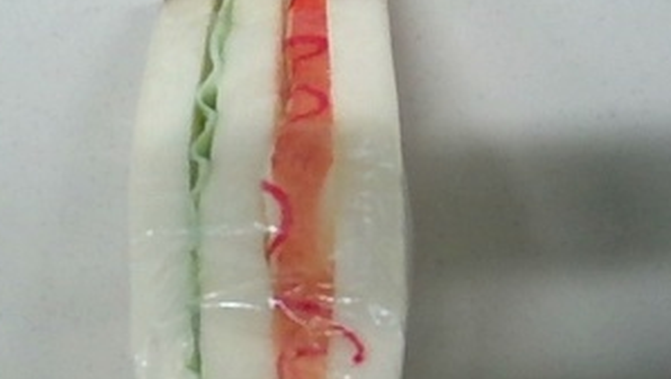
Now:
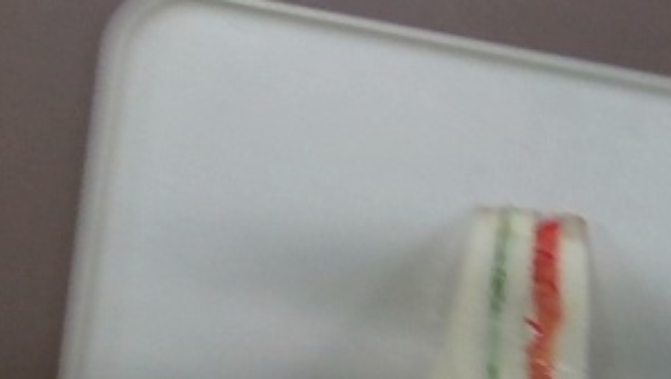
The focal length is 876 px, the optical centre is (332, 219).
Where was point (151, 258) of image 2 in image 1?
out of view
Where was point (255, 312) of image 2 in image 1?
out of view
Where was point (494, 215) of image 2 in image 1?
out of view
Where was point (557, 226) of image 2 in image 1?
out of view
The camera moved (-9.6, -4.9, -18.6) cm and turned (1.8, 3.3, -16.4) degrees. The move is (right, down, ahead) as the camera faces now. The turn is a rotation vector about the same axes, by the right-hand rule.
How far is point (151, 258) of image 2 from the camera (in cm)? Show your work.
Same point in image 1: out of view, so can't triangulate
Estimated depth ≈ 40.2 cm
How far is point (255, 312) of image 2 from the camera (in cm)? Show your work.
Same point in image 1: out of view, so can't triangulate
Estimated depth ≈ 40.3 cm
